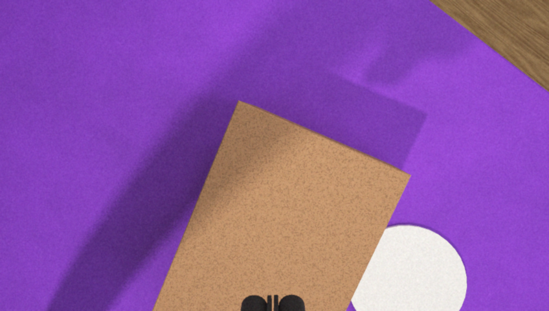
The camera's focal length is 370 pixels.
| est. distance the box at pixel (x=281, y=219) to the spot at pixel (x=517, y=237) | 8 inches |
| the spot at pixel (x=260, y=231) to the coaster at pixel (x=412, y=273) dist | 6 inches |
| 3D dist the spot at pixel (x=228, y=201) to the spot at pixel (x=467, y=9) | 48 inches |
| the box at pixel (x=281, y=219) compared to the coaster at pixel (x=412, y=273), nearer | the box |
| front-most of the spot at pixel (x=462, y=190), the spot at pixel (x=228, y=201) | the spot at pixel (x=228, y=201) |
